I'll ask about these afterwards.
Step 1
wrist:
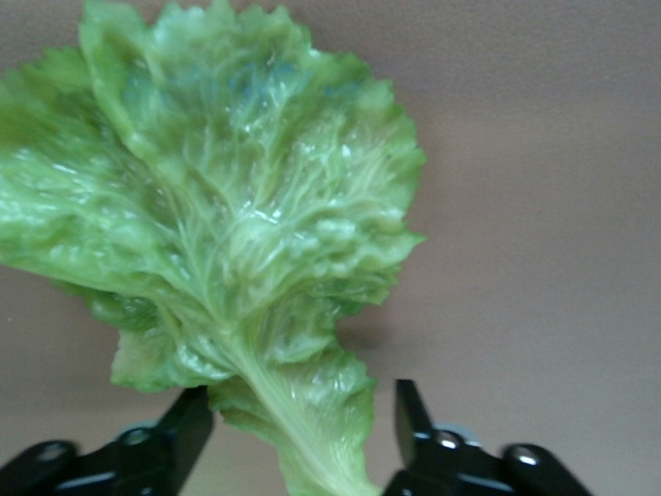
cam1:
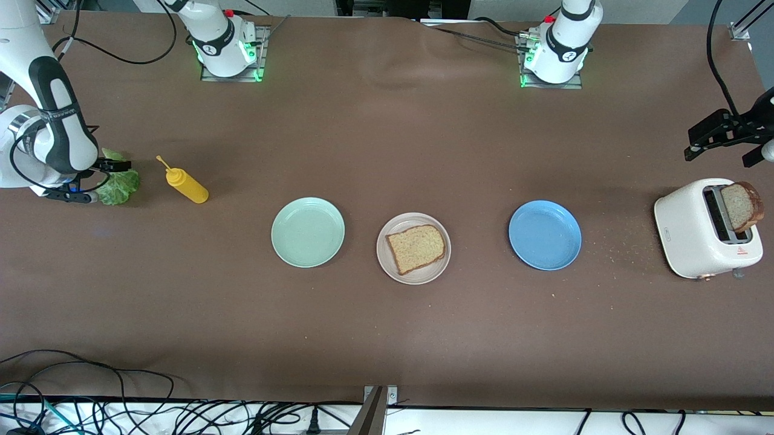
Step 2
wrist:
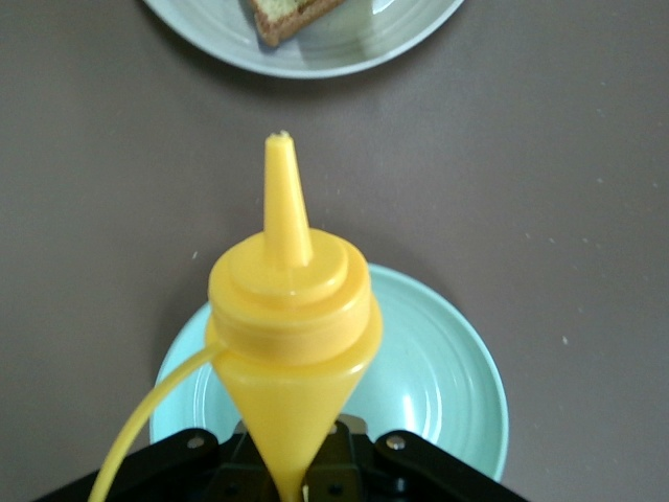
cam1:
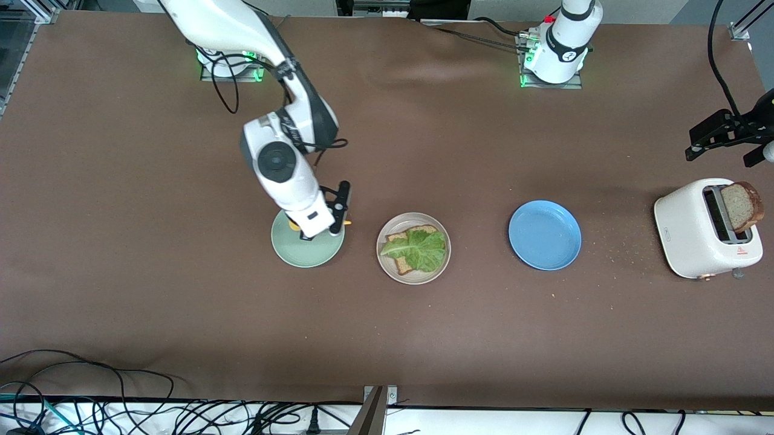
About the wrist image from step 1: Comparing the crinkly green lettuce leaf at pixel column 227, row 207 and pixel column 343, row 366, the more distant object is pixel column 343, row 366.
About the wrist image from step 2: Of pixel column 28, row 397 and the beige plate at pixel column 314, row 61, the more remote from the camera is pixel column 28, row 397.
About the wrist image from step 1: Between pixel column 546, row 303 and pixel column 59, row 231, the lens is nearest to pixel column 59, row 231.
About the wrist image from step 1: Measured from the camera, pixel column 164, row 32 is 8.1 centimetres away.
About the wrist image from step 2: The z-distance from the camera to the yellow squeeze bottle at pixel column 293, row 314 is 9.0 centimetres.
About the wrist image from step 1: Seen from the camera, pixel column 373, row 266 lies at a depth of 10.6 centimetres.
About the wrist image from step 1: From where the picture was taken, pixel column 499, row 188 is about 11.4 centimetres away.
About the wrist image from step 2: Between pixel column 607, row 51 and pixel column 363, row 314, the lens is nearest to pixel column 363, row 314.
